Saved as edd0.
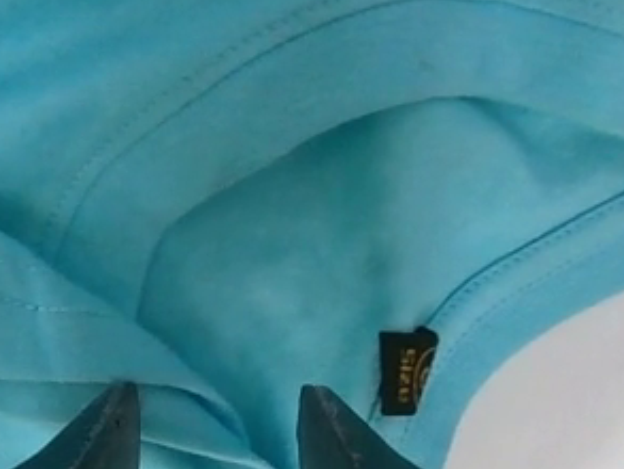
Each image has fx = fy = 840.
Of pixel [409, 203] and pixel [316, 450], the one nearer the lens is pixel [316, 450].
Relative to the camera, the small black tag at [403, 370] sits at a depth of one hundred fifty-six millimetres.
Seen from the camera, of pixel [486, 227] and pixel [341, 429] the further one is pixel [486, 227].
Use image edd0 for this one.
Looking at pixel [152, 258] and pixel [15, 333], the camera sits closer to pixel [15, 333].
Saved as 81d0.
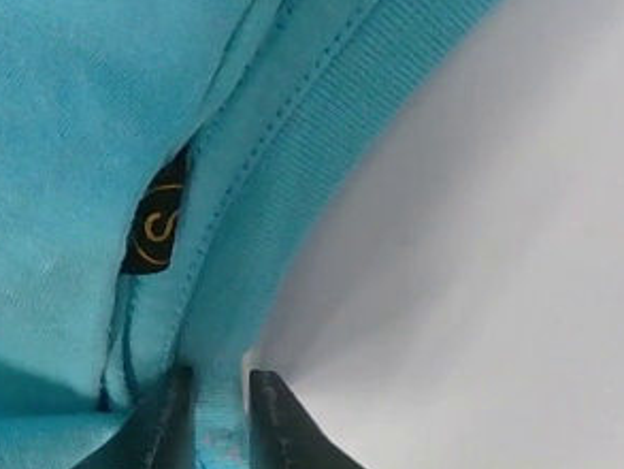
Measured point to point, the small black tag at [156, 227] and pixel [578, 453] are ninety millimetres apart.
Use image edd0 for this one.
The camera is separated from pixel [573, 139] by one hundred sixty-seven millimetres.
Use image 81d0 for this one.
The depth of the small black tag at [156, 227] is one hundred thirty-two millimetres.
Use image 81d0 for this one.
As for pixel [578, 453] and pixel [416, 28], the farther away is pixel [578, 453].
